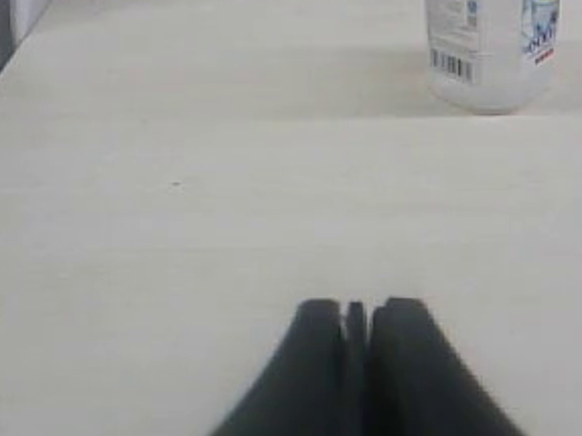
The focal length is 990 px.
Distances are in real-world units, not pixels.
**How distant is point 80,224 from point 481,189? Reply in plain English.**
Approximately 19 cm.

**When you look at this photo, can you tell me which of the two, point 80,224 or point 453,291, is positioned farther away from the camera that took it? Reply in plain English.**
That would be point 80,224.

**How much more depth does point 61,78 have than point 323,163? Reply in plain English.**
Point 61,78 sits 10 cm further back.

